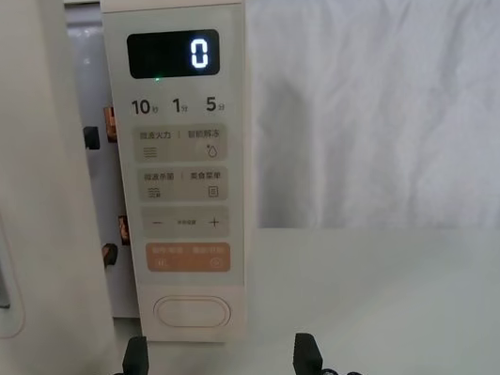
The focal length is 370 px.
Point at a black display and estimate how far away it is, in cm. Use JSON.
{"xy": [171, 54], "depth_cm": 21.0}
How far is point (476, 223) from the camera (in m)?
0.557
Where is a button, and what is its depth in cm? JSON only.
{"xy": [209, 312], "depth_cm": 27.7}
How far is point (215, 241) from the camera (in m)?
0.253
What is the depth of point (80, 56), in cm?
21.5
